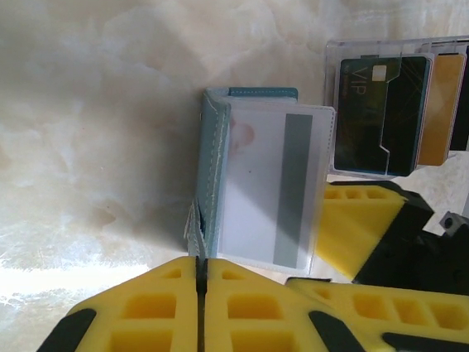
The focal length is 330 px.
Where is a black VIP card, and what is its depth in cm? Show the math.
Pixel: (382, 90)
Edge pixels: (377, 173), (386, 58)
Apparent size = √((386 - 377)² + (173 - 58)²) = 115 px
Actual size ≈ 8.6 cm
Distance = focal length × actual size / apparent size = 330 × 8.6 / 115 = 24.7 cm
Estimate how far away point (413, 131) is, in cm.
23.4
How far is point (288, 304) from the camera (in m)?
0.065
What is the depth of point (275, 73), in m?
0.214
